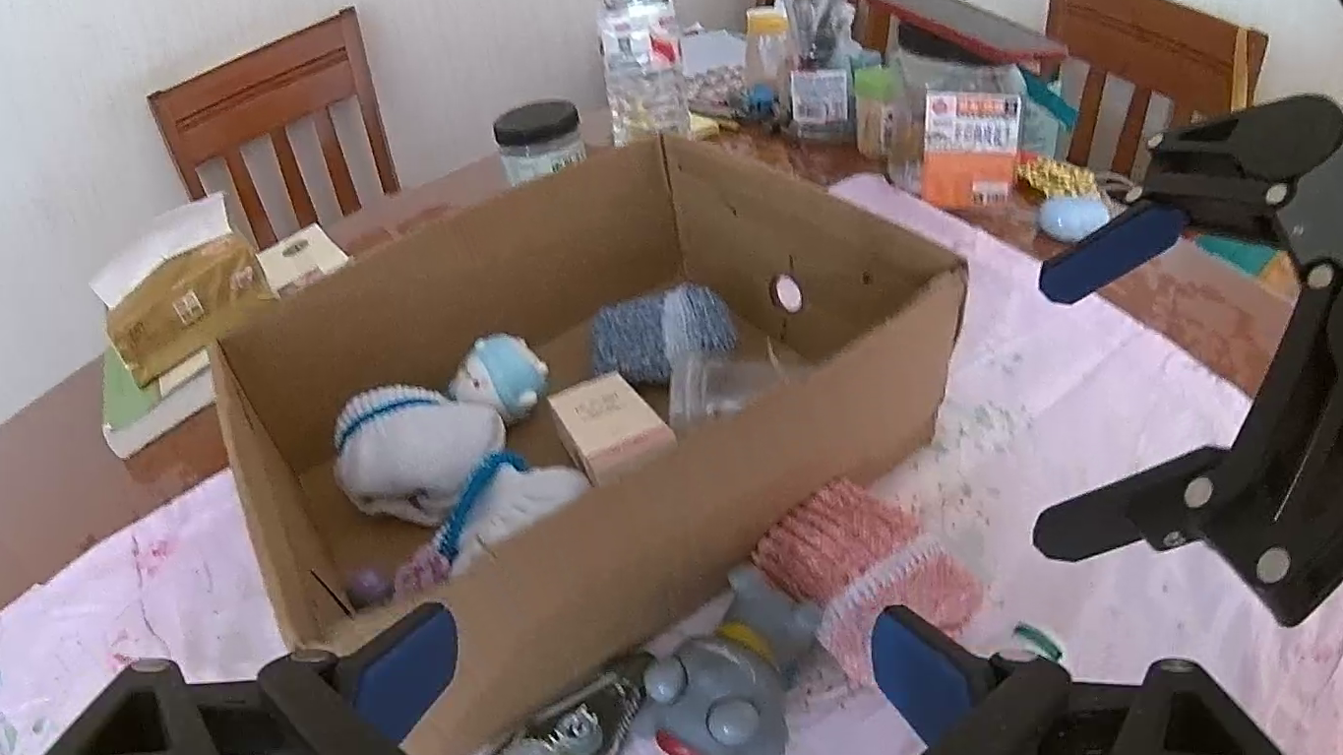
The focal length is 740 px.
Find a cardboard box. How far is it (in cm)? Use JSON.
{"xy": [593, 580], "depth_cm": 23.7}
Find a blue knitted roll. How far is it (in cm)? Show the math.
Location: (637, 336)
Opposite edges: (593, 357), (731, 317)
Size in the image = √((731 - 593)² + (357 - 317)²) = 144 px
Actual size ≈ 7.8 cm
Distance from the camera = focal length × actual size / size in the image = 740 × 7.8 / 144 = 40.1 cm
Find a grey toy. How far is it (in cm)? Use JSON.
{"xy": [713, 700], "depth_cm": 23.5}
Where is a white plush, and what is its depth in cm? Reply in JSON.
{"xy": [407, 447], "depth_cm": 33.1}
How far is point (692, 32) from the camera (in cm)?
133.3
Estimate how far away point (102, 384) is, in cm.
50.2
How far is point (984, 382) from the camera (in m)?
0.378
